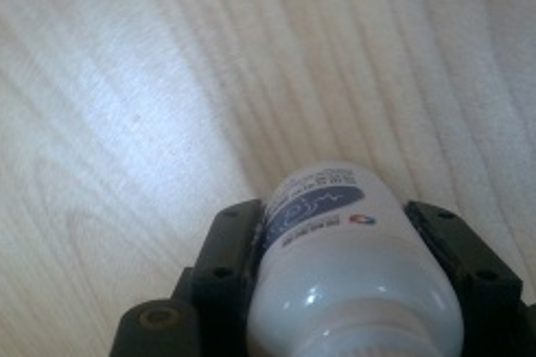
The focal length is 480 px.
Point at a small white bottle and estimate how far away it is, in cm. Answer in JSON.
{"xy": [348, 288], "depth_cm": 6.8}
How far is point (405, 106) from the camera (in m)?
0.115
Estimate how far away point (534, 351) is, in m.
0.066
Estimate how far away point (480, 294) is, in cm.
7.4
